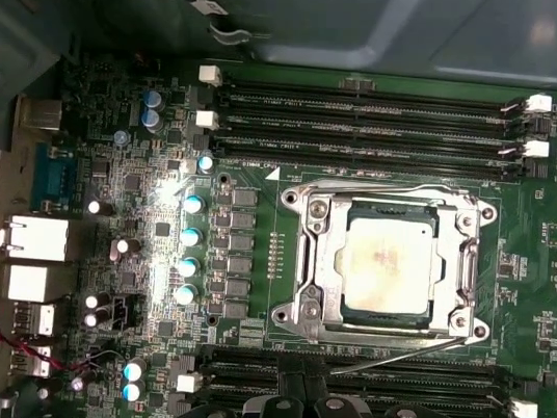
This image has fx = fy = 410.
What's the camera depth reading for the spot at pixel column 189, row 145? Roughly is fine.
~195 mm.

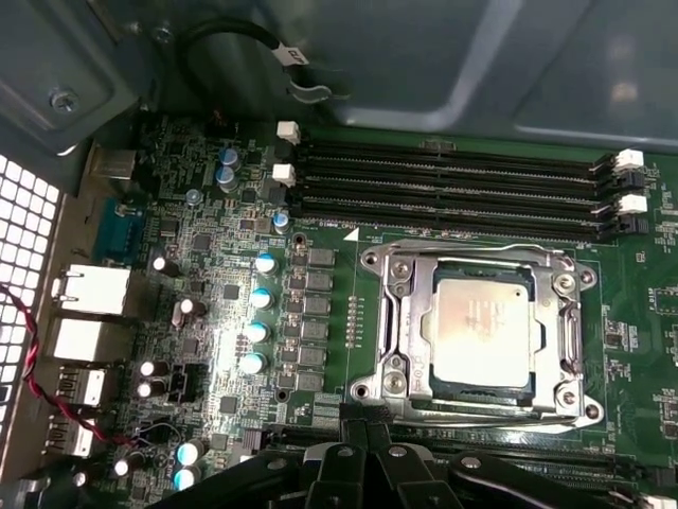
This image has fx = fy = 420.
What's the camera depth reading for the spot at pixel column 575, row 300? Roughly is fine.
~174 mm.

